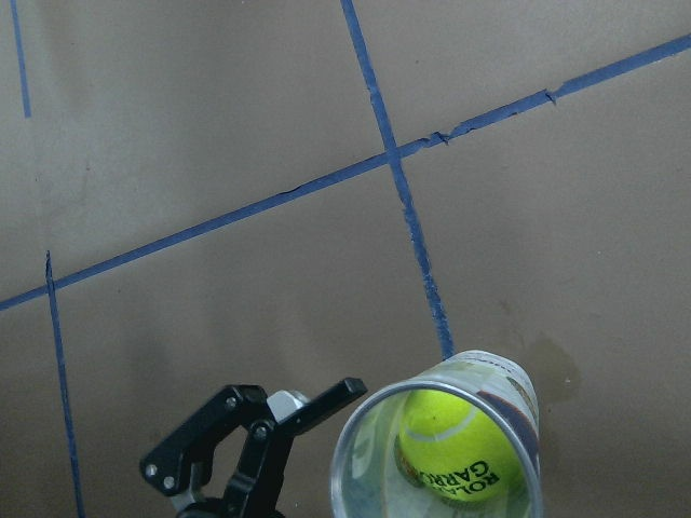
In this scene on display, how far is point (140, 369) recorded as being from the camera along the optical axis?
1.604 feet

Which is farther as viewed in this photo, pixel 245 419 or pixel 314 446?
pixel 314 446

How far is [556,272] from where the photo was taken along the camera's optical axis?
1.190ft

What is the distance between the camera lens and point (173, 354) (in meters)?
0.477

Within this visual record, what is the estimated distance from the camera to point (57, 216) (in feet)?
1.801

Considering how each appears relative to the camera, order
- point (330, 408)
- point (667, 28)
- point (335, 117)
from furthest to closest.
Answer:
point (335, 117), point (667, 28), point (330, 408)

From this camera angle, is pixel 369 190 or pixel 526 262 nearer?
pixel 526 262

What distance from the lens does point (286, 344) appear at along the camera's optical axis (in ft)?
1.428

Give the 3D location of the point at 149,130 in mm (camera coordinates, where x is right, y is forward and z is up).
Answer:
(-203, 512, 131)

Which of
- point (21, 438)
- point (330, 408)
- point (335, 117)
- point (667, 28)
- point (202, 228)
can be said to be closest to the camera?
point (330, 408)

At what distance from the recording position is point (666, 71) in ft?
1.145

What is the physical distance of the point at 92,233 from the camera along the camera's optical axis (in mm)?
528

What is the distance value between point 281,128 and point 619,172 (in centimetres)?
27.9

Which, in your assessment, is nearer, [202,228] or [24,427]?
[202,228]

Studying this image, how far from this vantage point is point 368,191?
1.380ft

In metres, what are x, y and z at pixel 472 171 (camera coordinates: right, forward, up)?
(0.098, 0.391, 0.068)

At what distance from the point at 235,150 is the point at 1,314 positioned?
1.134ft

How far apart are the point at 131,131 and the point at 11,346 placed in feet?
0.914

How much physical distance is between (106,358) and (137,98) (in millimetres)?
271

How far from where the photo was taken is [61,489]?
0.511 meters

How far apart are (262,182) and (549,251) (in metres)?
0.252

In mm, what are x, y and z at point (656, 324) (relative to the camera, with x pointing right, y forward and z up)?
(210, 337, -45)

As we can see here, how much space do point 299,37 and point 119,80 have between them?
0.214 m
